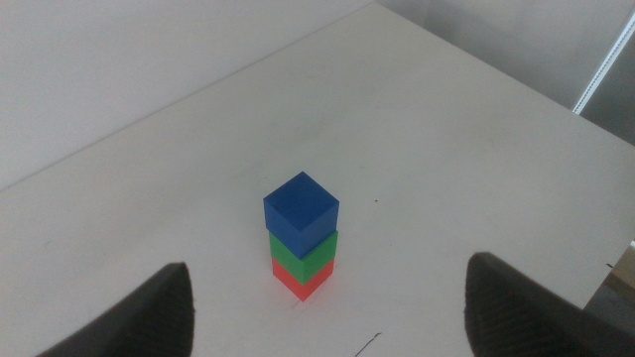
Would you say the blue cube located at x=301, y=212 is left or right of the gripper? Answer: left
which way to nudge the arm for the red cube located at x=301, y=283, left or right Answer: left
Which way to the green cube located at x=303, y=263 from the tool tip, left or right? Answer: left
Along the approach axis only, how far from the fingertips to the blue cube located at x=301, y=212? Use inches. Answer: approximately 10.0 inches
